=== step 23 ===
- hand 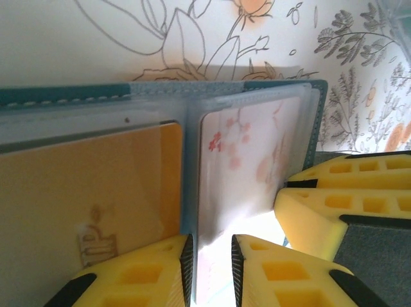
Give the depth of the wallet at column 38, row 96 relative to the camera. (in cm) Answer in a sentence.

It's about 5.6cm away.

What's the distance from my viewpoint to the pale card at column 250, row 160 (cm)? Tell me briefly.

9.6cm.

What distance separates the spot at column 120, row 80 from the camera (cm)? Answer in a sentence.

It's roughly 6.7cm from the lens.

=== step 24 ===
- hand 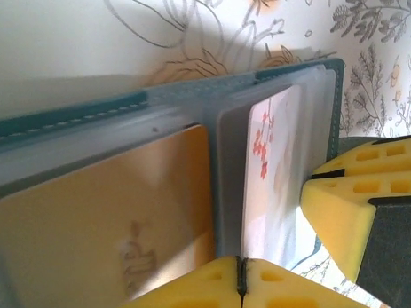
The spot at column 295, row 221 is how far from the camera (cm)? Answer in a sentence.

It's roughly 15.0cm from the lens.

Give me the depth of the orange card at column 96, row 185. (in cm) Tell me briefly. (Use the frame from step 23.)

6.1cm, roughly.

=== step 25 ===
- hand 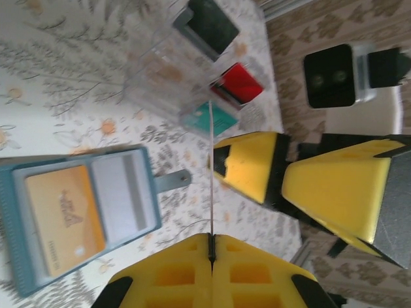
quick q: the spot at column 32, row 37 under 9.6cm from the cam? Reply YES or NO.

NO

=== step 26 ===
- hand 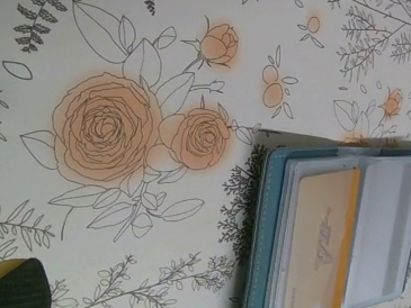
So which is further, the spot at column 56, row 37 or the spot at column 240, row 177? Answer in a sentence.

The spot at column 240, row 177 is further.

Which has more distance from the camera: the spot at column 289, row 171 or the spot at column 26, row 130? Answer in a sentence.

I think the spot at column 289, row 171.

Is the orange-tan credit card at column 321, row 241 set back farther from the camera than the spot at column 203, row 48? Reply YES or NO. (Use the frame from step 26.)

YES

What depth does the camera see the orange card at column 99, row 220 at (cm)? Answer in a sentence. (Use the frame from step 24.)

Its depth is about 7.8cm.

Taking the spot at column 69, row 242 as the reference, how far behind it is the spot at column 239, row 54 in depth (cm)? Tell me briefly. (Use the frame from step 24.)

By about 3.8cm.

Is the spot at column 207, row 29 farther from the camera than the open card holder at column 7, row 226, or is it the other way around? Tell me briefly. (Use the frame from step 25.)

The spot at column 207, row 29.

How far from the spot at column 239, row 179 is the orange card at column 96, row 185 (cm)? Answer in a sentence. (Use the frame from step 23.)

The distance is about 5.2cm.

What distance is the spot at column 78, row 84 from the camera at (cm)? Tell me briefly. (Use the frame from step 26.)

About 15.1cm.

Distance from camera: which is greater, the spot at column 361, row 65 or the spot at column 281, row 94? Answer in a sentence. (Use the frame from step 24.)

I think the spot at column 361, row 65.

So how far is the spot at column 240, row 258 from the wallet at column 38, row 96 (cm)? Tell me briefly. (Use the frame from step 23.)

6.5cm or so.

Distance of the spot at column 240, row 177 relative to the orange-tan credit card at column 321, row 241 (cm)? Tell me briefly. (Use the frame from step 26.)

Best guess: 6.1cm.

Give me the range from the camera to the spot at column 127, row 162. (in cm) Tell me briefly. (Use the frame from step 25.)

28.5cm, roughly.

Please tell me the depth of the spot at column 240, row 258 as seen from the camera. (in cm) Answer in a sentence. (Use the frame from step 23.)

The depth is 7.0cm.

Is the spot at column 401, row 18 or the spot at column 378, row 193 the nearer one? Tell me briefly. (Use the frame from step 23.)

The spot at column 378, row 193, I think.

